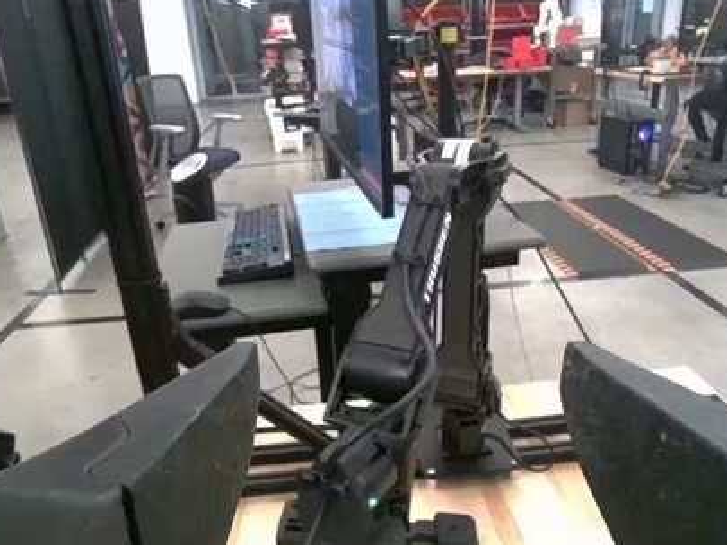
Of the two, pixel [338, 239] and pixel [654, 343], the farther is pixel [654, 343].
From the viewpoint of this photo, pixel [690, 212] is 4.3 metres away.
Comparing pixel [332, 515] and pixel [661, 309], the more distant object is pixel [661, 309].
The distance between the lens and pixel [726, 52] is 4.6 metres.
